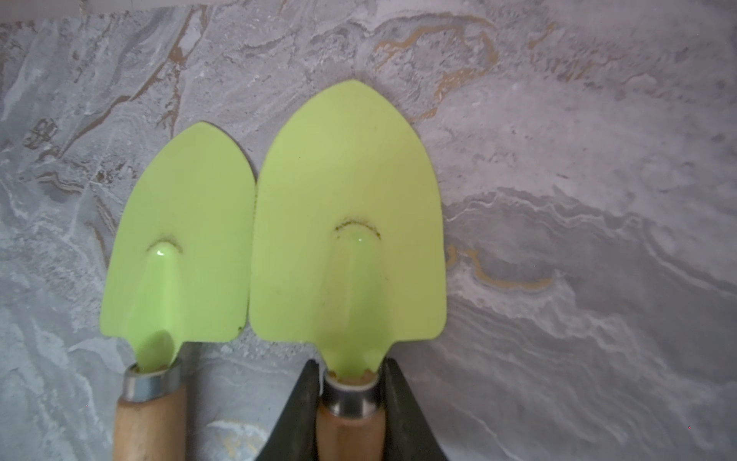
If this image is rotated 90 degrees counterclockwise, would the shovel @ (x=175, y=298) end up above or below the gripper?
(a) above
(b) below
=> b
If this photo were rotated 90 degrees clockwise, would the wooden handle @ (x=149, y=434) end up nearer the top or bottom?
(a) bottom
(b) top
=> b
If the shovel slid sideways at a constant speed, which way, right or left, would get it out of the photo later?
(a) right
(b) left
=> a
